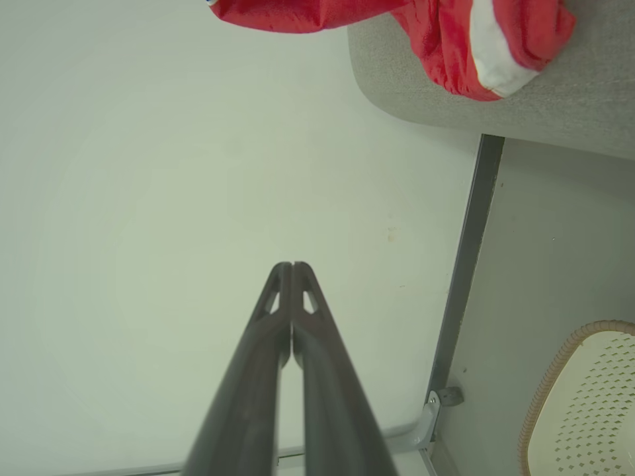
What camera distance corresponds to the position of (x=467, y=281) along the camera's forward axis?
743 millimetres

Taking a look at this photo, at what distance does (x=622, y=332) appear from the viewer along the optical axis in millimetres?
311

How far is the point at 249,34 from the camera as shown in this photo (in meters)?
0.49

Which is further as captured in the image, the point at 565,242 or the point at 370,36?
the point at 565,242

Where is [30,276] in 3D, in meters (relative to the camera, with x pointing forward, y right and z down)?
(0.561, -0.528, 0.068)

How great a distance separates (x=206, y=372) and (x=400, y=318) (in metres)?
0.47

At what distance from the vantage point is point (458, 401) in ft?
2.63

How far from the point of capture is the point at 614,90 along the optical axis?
0.14 metres

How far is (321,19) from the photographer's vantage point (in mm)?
199

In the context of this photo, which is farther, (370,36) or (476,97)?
(370,36)

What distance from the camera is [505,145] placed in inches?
24.60

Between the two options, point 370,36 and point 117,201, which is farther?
point 117,201

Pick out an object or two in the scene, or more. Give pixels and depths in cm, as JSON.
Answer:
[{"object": "basket", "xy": [610, 396], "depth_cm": 39.5}]

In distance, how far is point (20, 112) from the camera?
469 mm

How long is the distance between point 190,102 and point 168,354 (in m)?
0.52

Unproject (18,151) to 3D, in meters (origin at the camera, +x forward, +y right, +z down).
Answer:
(0.487, -0.467, -0.137)

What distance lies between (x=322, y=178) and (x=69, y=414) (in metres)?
0.79

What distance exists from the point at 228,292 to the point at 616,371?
61.4 centimetres
